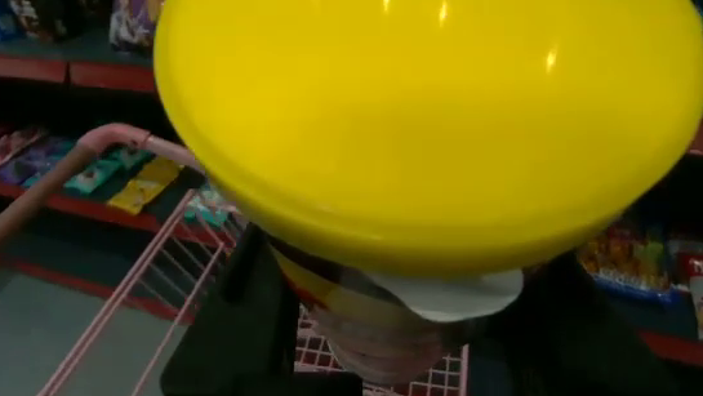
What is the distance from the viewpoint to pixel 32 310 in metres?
1.521

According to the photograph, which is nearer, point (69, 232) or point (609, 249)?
point (609, 249)

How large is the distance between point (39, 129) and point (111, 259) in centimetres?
49.7

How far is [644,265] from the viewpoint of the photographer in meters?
0.733

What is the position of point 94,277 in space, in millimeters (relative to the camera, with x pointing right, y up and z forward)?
(-902, -282, 1489)

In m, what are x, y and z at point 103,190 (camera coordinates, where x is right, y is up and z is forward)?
(-0.646, 0.020, 1.103)

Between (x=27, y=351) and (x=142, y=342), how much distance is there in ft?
1.343

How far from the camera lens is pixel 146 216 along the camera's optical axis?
102.3 centimetres

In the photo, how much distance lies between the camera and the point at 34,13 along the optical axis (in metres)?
0.824

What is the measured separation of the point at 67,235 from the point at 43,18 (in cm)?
105.4

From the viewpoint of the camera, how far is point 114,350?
139.3cm

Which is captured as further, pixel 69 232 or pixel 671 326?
pixel 69 232

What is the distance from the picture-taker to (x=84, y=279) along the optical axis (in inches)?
58.69

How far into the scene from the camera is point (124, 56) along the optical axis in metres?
0.764

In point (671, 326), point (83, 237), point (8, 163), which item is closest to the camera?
point (671, 326)

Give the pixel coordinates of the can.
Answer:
[431, 96]

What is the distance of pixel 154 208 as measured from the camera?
103.8 cm

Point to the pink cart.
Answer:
(141,275)

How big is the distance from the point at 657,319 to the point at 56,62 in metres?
1.172
